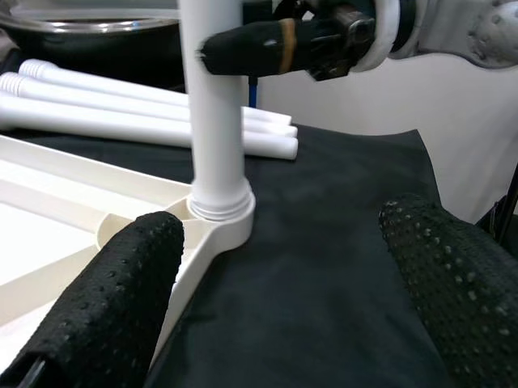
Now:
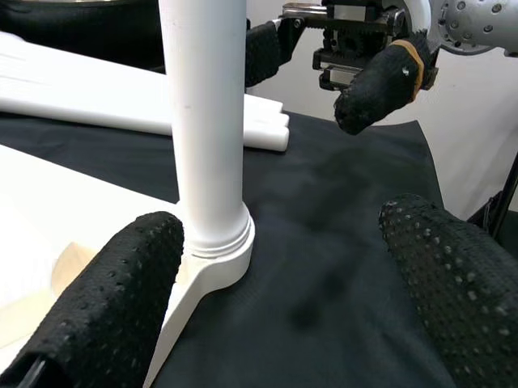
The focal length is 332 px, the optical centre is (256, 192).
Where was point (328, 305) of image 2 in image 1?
[336, 291]
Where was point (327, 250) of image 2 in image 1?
[334, 245]
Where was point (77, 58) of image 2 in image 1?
[104, 81]
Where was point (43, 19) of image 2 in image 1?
[74, 48]
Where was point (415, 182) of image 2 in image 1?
[415, 184]
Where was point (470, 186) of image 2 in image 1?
[476, 191]
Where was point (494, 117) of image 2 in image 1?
[496, 124]
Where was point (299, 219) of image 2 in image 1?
[308, 219]
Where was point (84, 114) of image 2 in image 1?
[113, 130]
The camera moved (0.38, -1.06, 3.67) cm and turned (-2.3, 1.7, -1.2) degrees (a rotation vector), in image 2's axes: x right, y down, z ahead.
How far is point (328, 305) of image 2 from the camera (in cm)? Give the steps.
In image 1: (336, 291)
Lens distortion: small
Corrected for the turn = (336, 291) rotated by (2.3, -1.7, 1.2) degrees = (323, 278)
Disparity in y = 278 - 305 = -27 px
Pixels from centre = 278 - 192 = 86 px
Depth = (focal length * move down - pixels from centre * move ahead) / disparity = (332 * (-1.06) - 86 * 3.67) / (-27) = (-351.92 - 315.62) / (-27) = -667.54 / (-27) = 24.7 cm
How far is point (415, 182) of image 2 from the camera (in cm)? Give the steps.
In image 1: (415, 184)
Lens distortion: small
Corrected for the turn = (415, 184) rotated by (2.3, -1.7, 1.2) degrees = (404, 174)
Disparity in x = 404 - 415 = -11 px
Pixels from centre = 404 - 256 = 148 px
Depth = (focal length * move right - pixels from centre * move ahead) / disparity = (332 * 0.38 - 148 * 3.67) / (-11) = (126.16 - 543.16) / (-11) = -417 / (-11) = 37.9 cm
